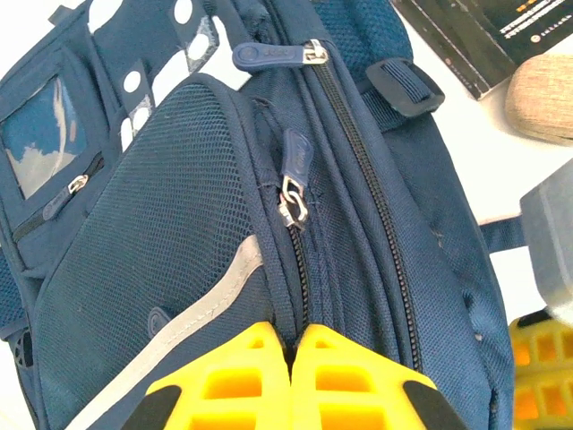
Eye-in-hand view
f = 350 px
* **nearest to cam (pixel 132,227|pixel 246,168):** Pixel 246,168.
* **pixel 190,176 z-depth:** 12.3 cm.
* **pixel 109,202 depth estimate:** 15.7 cm.
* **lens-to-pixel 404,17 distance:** 31.0 cm.
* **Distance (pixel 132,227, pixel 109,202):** 2.2 cm.
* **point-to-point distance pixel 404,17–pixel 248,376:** 33.6 cm.
